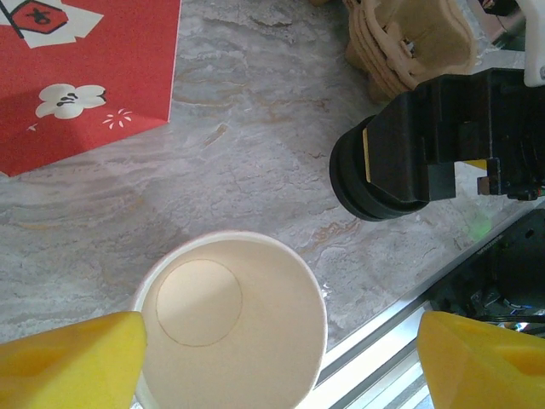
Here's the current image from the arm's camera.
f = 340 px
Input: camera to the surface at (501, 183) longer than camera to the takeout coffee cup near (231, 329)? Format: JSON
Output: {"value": false}
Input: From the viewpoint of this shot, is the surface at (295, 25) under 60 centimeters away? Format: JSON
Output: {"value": true}
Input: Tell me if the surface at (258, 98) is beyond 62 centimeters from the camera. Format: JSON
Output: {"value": false}
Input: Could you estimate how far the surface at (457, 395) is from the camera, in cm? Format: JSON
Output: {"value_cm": 7.4}
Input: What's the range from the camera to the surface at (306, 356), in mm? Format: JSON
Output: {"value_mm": 159}
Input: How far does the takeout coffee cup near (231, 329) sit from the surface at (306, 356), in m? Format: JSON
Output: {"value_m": 0.100}
